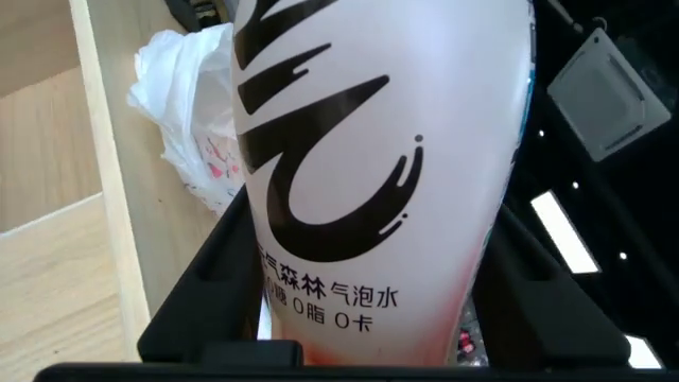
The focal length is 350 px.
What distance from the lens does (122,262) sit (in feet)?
0.882

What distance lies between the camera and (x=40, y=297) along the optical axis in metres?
0.231

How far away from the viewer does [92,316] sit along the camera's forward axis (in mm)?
227

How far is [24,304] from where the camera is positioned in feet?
0.760

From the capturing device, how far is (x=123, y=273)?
26.6 centimetres

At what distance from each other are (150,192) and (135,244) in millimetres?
65

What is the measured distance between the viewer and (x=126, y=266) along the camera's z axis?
0.889 ft

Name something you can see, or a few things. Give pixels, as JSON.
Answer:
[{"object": "bottle", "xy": [383, 159]}]

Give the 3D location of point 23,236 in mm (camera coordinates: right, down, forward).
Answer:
(-228, 32, 250)

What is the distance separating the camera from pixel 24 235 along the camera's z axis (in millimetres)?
250

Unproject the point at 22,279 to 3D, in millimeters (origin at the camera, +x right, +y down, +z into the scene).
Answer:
(-218, 61, 238)

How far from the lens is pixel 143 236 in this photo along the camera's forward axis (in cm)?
30.3
